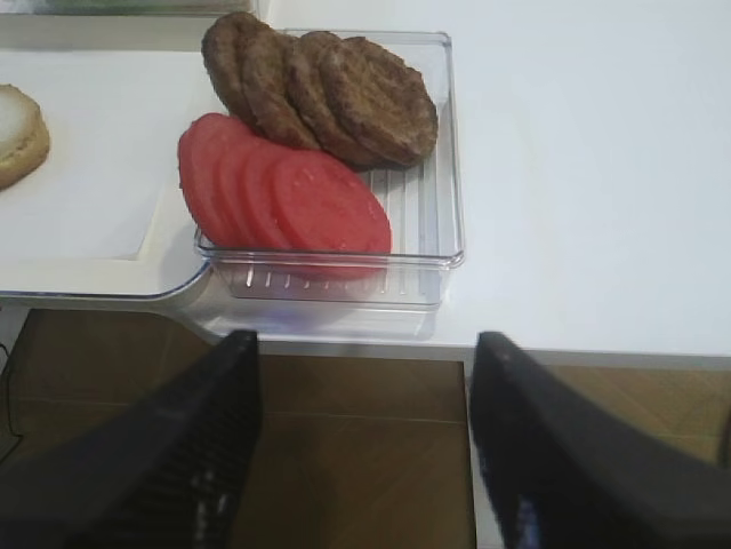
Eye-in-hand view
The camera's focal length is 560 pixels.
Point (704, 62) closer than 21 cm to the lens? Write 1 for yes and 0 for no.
0
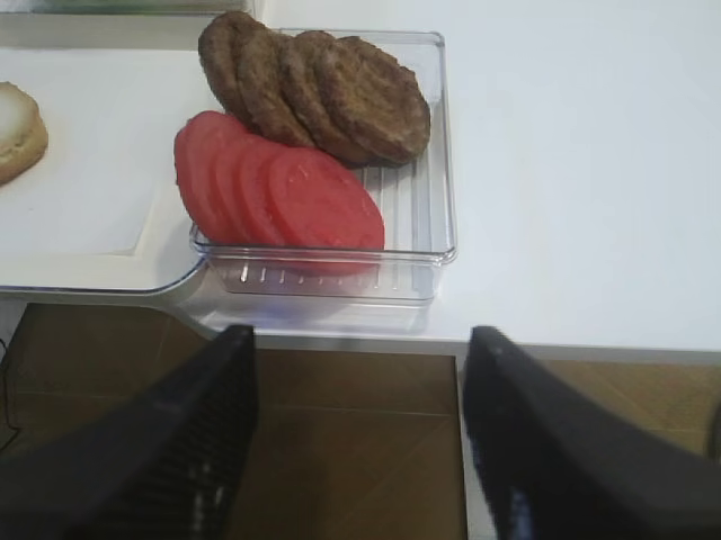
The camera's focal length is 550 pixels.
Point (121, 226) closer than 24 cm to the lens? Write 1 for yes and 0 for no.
0
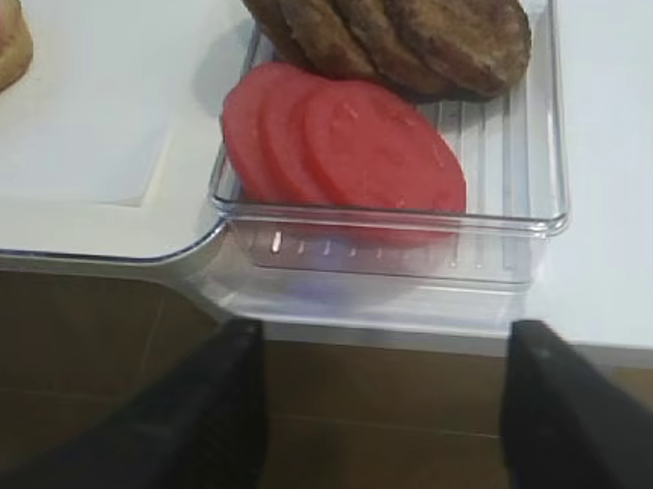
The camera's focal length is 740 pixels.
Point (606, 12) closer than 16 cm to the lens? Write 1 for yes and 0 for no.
0
